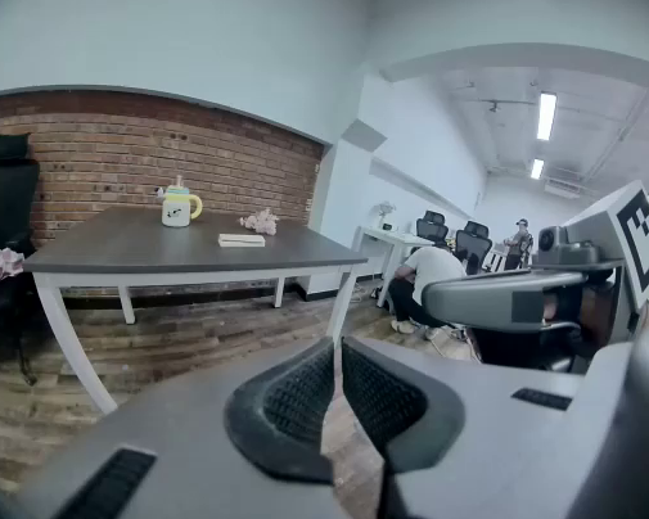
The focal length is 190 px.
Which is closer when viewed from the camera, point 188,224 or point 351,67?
point 188,224

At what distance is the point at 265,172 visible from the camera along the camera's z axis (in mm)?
1327

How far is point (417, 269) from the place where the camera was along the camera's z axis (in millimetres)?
1483

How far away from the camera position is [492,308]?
9.0 centimetres

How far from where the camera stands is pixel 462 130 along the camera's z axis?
265.5 centimetres

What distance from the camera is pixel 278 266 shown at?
0.621m

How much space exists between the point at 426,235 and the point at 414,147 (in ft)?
4.151

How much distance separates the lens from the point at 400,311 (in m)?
1.545

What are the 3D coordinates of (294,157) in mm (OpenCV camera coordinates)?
(-240, -804, 1405)

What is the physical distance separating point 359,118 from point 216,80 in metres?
0.994

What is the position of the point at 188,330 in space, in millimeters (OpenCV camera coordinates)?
(-883, 474, 1098)

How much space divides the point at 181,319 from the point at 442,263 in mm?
1935

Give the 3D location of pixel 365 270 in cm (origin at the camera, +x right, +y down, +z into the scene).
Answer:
(52.7, 14.4, 245.7)

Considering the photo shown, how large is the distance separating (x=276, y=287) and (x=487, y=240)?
2523 mm

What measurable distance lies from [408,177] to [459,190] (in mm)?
2013

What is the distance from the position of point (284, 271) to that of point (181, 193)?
551 millimetres

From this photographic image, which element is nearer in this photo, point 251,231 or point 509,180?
point 251,231

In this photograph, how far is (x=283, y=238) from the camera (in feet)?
2.957

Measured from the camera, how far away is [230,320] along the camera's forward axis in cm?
131.4

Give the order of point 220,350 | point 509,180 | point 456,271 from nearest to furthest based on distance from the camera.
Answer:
point 220,350, point 456,271, point 509,180

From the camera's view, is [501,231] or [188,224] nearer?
[188,224]

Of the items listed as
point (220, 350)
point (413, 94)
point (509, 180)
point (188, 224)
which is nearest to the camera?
point (188, 224)

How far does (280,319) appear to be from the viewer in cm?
147.6
